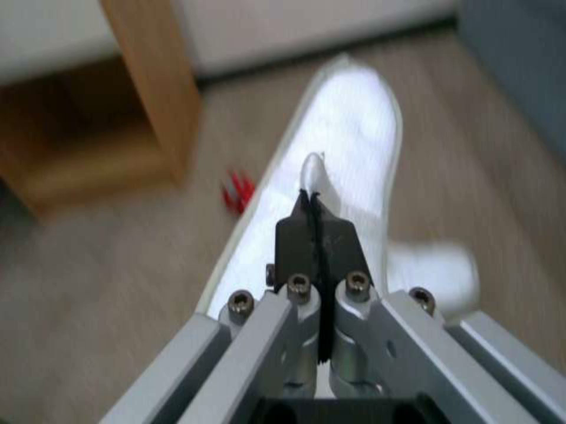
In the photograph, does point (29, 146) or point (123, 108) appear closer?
point (29, 146)

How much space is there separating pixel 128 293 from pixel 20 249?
1.302ft

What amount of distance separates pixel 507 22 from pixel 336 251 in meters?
0.764

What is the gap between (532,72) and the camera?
57.3 centimetres

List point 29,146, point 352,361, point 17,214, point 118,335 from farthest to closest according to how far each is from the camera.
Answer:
point 17,214
point 29,146
point 118,335
point 352,361

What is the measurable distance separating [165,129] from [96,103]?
41.6 cm

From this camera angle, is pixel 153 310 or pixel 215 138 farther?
pixel 215 138

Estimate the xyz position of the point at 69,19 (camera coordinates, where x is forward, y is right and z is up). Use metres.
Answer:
(0.495, -0.372, 0.252)

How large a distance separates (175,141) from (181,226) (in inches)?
5.83

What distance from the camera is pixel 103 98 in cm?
87.5

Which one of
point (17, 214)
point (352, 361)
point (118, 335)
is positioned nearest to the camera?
point (352, 361)

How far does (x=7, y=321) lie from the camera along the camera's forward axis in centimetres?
62.7

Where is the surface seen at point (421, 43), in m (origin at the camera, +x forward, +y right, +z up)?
(0.829, 0.400, 0.367)

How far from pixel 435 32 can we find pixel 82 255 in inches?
41.07

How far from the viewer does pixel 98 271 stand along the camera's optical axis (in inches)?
25.73

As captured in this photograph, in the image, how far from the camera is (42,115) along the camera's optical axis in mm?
746

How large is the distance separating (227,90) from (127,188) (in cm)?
36.1

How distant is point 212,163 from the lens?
2.446ft

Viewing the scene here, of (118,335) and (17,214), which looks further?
(17,214)

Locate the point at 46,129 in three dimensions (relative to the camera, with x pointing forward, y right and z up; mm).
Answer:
(750, -625, 164)

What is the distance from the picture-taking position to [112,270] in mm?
648

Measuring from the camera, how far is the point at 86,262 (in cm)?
67.6

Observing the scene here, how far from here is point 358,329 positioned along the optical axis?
3.57 inches
